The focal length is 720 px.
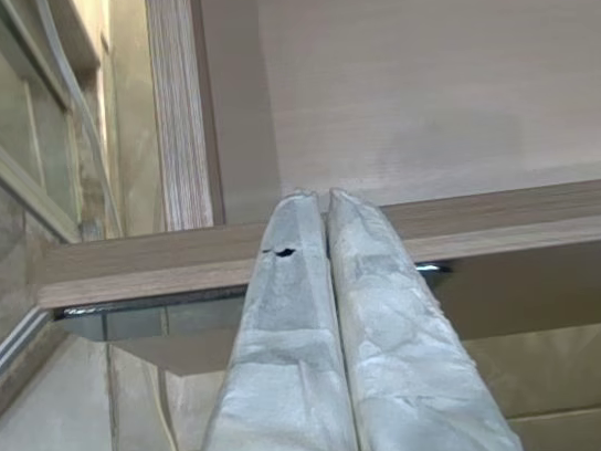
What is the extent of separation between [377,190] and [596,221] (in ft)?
0.642

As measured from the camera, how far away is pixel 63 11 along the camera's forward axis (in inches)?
21.03

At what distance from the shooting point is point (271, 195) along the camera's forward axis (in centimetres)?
36.9

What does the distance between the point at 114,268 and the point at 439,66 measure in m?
0.279

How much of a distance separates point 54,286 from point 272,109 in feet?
0.779

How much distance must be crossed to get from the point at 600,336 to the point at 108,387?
0.418 meters

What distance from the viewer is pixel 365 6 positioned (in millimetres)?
409

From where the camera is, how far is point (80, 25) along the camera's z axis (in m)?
0.557

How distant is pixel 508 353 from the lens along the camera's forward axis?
2.024 feet

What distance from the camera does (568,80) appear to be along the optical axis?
1.322 ft

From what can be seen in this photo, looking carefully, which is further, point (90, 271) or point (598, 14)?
point (598, 14)

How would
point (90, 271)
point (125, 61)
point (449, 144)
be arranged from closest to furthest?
point (90, 271) < point (449, 144) < point (125, 61)

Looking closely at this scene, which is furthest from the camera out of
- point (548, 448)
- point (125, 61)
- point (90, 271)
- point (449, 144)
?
point (125, 61)

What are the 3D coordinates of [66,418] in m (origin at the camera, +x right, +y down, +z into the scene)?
(-0.193, 0.158, 0.565)

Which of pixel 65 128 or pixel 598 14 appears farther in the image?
pixel 65 128

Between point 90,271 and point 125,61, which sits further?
point 125,61

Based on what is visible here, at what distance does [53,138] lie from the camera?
568mm

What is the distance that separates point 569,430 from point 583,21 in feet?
1.124

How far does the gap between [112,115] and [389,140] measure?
1.124 ft

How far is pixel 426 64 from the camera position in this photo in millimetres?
400

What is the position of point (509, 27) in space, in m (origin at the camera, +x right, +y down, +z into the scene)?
(0.114, -0.109, 0.411)

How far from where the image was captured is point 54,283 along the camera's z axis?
163 millimetres

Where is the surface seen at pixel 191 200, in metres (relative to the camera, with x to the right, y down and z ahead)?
(-0.037, -0.008, 0.235)
